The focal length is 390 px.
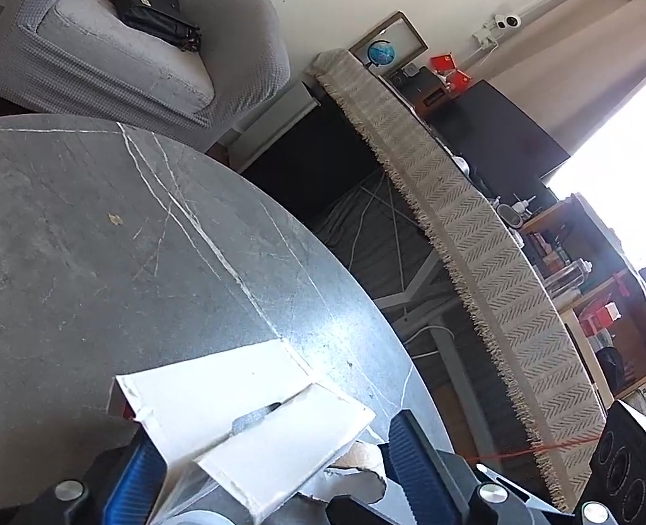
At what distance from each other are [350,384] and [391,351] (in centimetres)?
11.0

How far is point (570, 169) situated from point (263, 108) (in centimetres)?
124.8

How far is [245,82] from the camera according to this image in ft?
2.882

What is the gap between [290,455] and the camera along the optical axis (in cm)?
9.7

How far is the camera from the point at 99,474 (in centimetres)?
7.0

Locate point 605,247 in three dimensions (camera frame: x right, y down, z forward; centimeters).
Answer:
(85.9, -7.8, 94.8)

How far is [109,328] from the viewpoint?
0.435 feet

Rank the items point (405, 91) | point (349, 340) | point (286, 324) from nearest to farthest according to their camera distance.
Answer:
point (286, 324)
point (349, 340)
point (405, 91)

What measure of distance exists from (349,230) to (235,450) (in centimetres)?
166.1

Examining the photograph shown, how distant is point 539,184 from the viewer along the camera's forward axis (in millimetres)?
1137

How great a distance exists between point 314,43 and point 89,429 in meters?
1.645

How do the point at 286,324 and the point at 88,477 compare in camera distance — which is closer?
the point at 88,477

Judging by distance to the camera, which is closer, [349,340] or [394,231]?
[349,340]

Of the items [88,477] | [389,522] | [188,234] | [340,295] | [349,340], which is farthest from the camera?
[340,295]

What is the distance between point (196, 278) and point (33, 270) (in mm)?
90

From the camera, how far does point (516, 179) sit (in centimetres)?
126.3

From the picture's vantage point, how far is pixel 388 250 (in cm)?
158.7

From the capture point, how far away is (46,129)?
159 millimetres

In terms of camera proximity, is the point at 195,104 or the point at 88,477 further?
the point at 195,104

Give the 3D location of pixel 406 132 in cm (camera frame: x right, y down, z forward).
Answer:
(26.5, -40.7, 114.4)

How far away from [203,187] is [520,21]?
192.4 centimetres

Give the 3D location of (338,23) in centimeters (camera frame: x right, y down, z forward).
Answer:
(9.1, -99.5, 138.4)

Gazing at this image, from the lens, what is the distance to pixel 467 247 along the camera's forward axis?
0.912 metres
